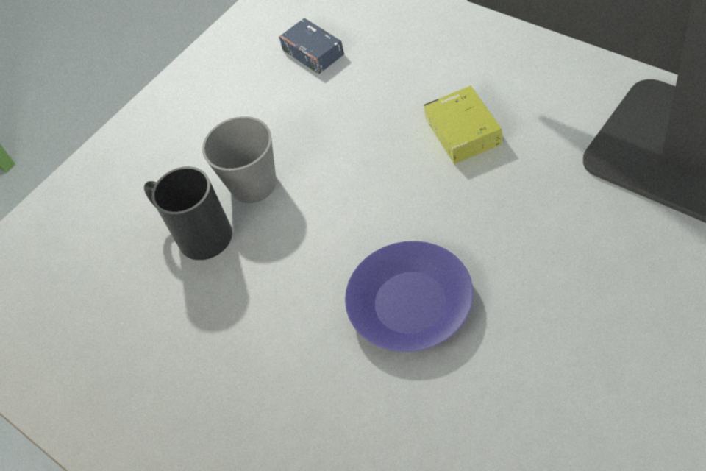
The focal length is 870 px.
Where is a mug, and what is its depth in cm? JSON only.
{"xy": [196, 223], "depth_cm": 100.8}
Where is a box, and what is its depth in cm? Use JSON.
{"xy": [462, 124], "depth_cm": 108.3}
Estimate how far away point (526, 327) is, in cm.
94.3
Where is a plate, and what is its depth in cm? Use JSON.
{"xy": [409, 296], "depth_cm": 98.4}
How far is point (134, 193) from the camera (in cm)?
114.5
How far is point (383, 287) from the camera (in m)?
0.996
